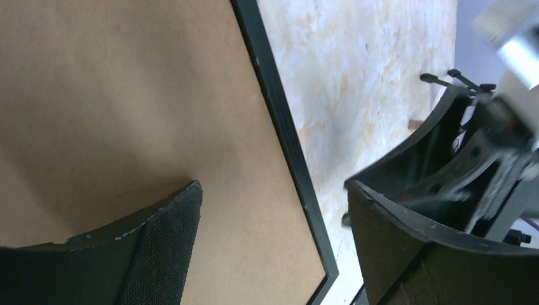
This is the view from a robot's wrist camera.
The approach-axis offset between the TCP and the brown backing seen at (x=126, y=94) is 22 millimeters.
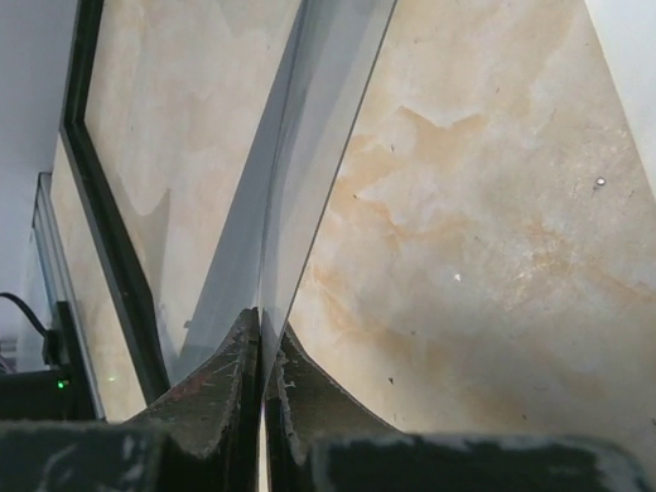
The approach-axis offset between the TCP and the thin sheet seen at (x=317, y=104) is 70 millimeters.
